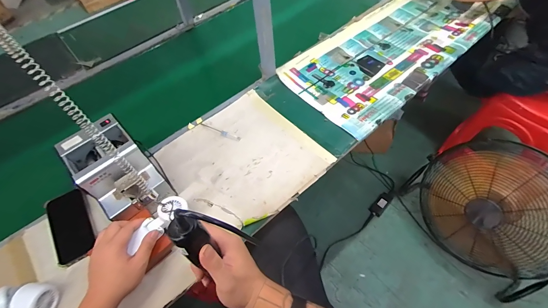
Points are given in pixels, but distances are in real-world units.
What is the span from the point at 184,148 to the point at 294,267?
39.6 cm

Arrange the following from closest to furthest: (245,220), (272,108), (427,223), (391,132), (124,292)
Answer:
(124,292)
(245,220)
(272,108)
(427,223)
(391,132)

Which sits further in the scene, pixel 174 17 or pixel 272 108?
pixel 174 17

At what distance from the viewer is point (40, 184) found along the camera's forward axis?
87.9 centimetres

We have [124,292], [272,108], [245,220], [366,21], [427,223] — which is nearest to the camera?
[124,292]

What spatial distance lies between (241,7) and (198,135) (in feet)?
2.158

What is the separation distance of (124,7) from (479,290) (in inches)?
79.65

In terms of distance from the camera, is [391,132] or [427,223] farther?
[391,132]

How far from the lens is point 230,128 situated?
0.753 metres

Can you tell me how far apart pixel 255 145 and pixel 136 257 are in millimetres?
356

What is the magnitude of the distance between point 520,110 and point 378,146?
1.898 feet

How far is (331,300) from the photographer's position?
1253mm

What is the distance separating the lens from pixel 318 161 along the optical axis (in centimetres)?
66.1

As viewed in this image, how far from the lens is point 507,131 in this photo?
1226 mm

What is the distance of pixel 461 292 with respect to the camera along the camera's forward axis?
1195 millimetres

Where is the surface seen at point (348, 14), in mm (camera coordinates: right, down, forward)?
(305, -573, 1148)

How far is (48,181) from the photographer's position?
35.03 inches

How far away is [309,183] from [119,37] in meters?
1.241

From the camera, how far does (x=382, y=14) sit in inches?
39.59

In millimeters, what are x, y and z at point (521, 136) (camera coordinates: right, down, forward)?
(1054, -75, 1190)

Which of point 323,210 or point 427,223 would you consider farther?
point 323,210

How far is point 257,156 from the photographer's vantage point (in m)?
0.691

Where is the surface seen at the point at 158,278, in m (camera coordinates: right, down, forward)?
(-0.230, 0.248, 0.555)
